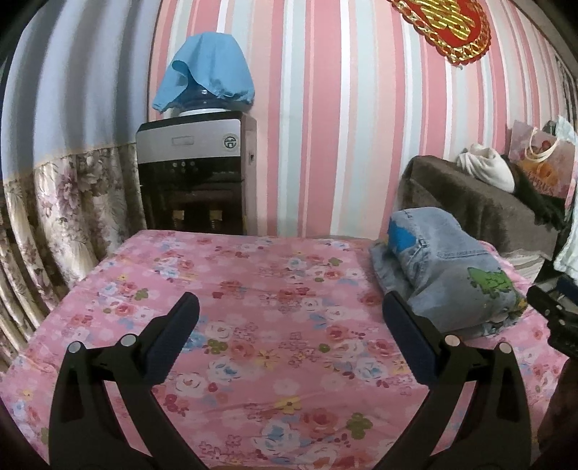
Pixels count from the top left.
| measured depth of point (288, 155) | 34.5 in |
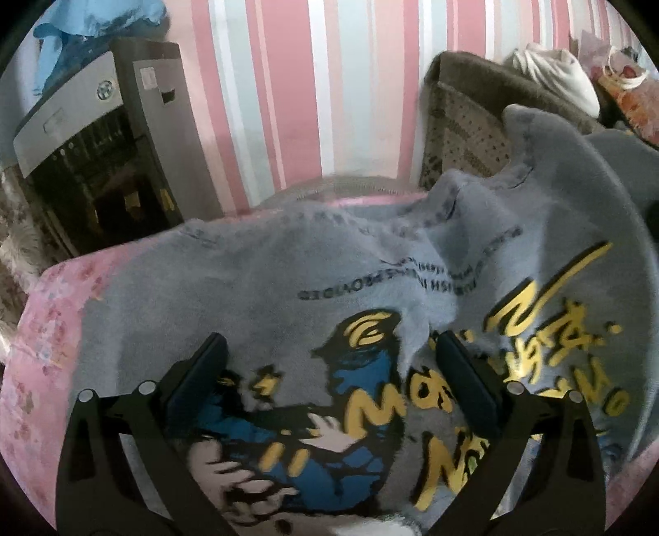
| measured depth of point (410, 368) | 4.1 in |
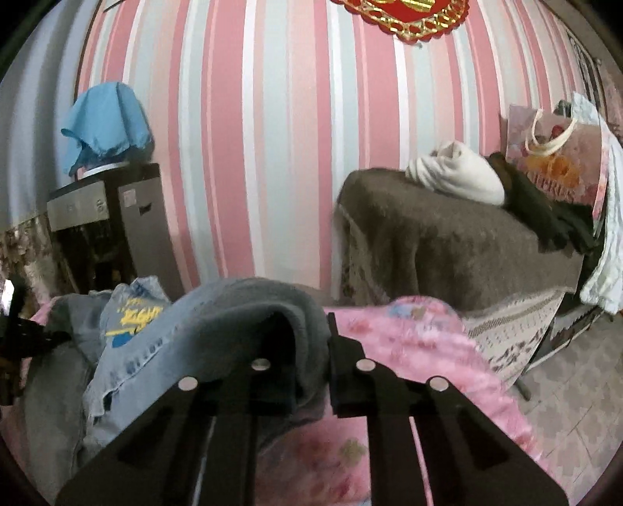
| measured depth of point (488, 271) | 14.1 in |
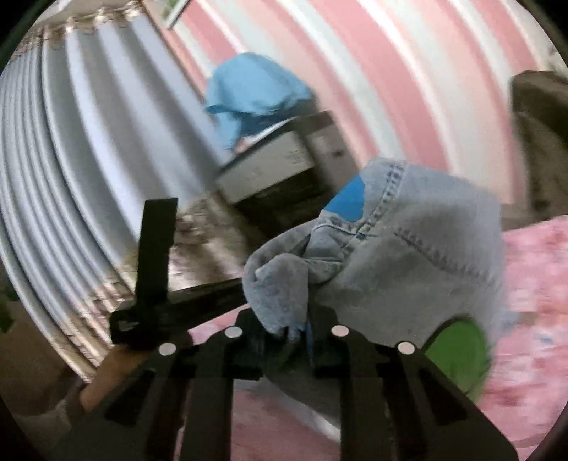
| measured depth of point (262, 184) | 24.8 in |
